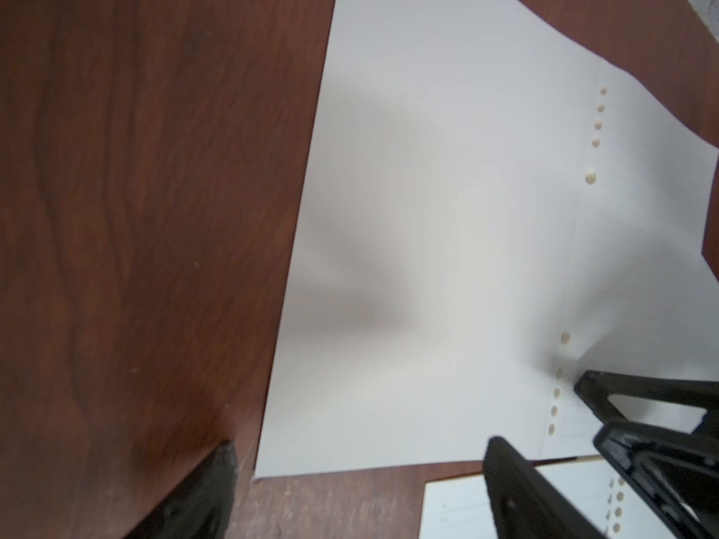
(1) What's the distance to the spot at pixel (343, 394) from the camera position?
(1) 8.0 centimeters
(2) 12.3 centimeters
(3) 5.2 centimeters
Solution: 2
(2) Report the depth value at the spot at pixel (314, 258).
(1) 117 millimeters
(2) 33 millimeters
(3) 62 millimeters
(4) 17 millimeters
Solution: 1
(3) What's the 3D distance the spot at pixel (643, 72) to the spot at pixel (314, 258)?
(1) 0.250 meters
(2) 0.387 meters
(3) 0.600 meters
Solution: 1
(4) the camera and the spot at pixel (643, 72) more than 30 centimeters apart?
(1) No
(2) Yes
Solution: 1
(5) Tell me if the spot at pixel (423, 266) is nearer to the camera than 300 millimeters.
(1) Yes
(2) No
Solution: 1
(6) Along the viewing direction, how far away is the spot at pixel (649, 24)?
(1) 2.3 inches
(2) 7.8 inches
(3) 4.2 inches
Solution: 2
